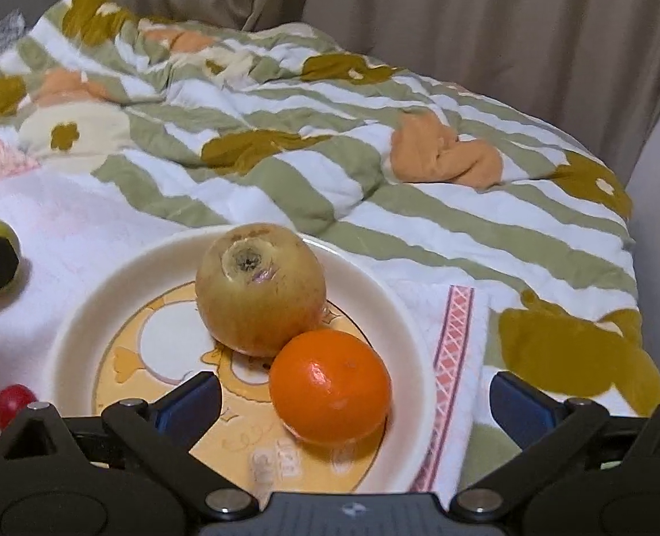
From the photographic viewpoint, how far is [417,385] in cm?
20.7

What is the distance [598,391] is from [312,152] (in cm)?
52.2

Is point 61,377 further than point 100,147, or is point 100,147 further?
point 100,147

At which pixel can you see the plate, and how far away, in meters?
[416, 358], 0.216 meters

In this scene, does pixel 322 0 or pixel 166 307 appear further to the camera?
pixel 322 0

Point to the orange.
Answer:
(330, 387)

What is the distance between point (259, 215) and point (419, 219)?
252 millimetres

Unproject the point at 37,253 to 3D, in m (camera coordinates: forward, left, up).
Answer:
(0.275, 0.226, 0.012)

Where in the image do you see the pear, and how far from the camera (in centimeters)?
[261,289], 20.3 centimeters

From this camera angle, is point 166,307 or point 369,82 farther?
point 369,82

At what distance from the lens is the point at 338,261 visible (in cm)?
25.9

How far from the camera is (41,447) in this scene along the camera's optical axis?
0.073 m

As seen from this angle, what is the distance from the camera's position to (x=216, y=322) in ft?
0.703

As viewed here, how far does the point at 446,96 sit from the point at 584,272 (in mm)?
597

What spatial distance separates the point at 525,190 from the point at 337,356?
2.160 feet

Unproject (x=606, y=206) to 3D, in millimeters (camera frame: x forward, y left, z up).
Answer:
(734, -557, 128)

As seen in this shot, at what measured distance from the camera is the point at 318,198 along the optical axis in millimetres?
612

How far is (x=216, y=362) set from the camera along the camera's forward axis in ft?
0.758

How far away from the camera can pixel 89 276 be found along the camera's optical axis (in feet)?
0.875

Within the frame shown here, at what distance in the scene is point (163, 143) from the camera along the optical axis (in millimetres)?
695
